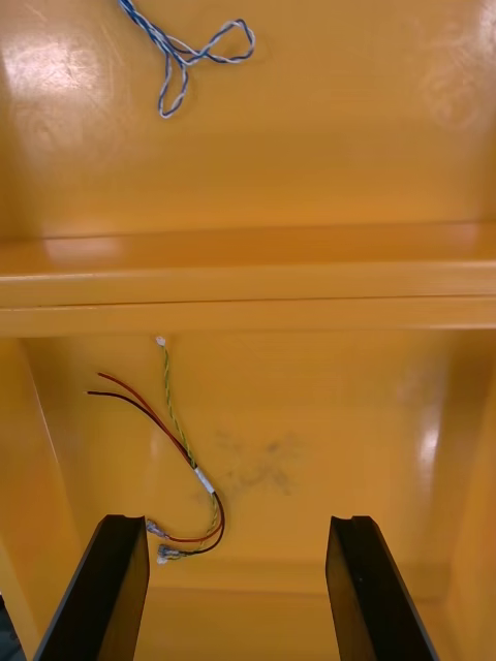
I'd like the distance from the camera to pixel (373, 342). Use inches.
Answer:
Maybe 9.7 in.
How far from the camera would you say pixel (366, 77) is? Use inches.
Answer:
Its depth is about 7.6 in.
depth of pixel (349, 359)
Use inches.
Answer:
Its depth is about 10.0 in.
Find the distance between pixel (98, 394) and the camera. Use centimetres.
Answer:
Depth: 27.2 cm.
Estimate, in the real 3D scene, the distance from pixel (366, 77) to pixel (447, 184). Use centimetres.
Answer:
I get 6.7 cm.
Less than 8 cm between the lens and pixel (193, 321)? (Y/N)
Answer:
N
